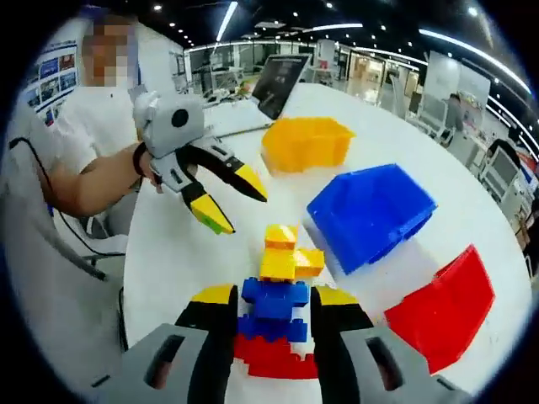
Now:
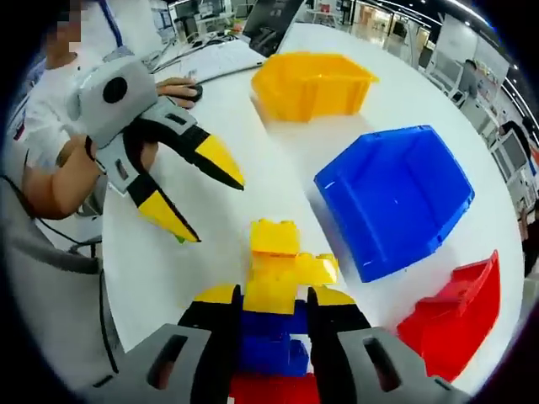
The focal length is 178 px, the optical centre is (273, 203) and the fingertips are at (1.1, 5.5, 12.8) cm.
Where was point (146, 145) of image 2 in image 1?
[190, 165]
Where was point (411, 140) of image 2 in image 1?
[378, 174]
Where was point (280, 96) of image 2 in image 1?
[282, 151]
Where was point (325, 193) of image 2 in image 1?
[315, 217]
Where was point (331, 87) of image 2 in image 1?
[321, 144]
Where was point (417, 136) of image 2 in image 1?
[383, 171]
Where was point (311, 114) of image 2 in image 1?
[305, 166]
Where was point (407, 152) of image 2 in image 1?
[376, 184]
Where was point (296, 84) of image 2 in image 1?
[295, 142]
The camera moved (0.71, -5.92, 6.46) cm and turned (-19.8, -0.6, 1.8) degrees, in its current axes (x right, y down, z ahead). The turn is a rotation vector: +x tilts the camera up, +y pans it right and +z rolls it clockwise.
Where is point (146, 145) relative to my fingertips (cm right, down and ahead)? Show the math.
Same point in image 1: (190, 165)
Lens distortion: too large to triangulate
Depth by eye ~ 13.8 cm
Right of the camera ~ -12.8 cm
Down from the camera ~ -5.9 cm
From the fingertips = (right, down, depth) - fingertips = (-12.8, -5.9, 13.8) - (1.1, 5.5, 12.8) = (-13.9, -11.4, 1.0) cm
Between the fingers? no
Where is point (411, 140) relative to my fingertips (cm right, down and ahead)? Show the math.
Same point in image 1: (378, 174)
Lens distortion: too large to triangulate
Depth by eye ~ 15.5 cm
Right of the camera ~ 16.4 cm
Down from the camera ~ -7.6 cm
From the fingertips = (right, down, depth) - fingertips = (16.4, -7.6, 15.5) - (1.1, 5.5, 12.8) = (15.3, -13.1, 2.7) cm
Between the fingers? no
